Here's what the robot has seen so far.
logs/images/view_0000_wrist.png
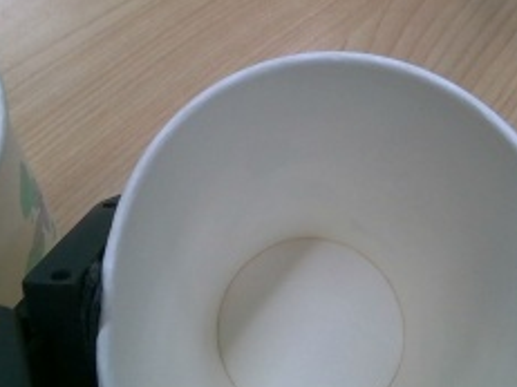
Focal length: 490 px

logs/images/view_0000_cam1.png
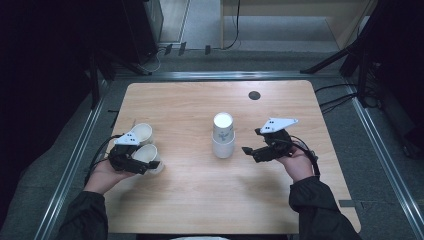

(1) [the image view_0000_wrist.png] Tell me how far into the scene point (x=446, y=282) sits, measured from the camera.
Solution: Maybe 9.7 centimetres.
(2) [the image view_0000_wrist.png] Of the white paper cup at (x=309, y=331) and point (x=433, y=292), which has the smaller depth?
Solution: Point (x=433, y=292), I think.
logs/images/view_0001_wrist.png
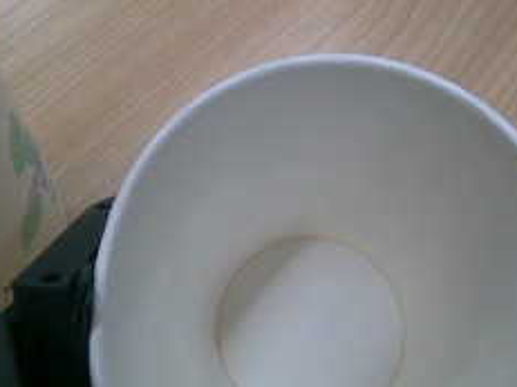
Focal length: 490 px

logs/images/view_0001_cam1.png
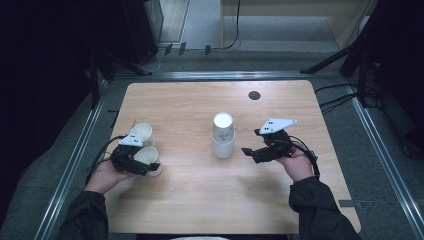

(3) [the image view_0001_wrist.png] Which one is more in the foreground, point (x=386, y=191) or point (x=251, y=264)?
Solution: Point (x=386, y=191), it seems.
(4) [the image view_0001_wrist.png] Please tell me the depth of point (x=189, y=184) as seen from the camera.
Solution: That's 8.8 centimetres.
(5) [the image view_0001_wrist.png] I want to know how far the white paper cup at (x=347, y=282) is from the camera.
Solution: Its depth is about 13.3 centimetres.
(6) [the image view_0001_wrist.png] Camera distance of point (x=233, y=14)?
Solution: Looks like 18.6 centimetres.
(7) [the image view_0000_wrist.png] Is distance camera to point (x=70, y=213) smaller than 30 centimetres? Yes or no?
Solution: Yes
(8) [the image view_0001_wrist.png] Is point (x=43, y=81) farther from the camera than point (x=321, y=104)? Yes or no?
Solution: Yes
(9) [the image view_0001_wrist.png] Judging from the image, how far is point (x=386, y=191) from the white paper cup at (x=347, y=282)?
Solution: I get 4.2 centimetres.
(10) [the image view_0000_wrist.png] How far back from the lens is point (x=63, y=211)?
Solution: About 17.0 centimetres.
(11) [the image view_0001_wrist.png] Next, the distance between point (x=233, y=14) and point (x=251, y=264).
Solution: It's about 10.0 centimetres.
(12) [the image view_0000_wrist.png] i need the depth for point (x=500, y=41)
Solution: Maybe 22.3 centimetres.
